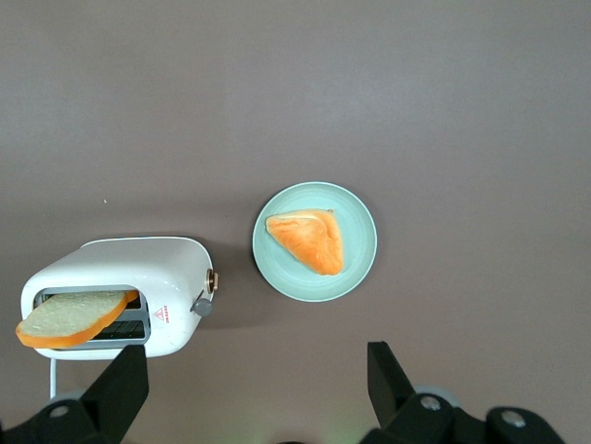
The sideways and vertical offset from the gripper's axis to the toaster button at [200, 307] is 10.3 cm to the left and 11.8 cm down.
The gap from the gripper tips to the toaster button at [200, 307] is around 36.6 cm.
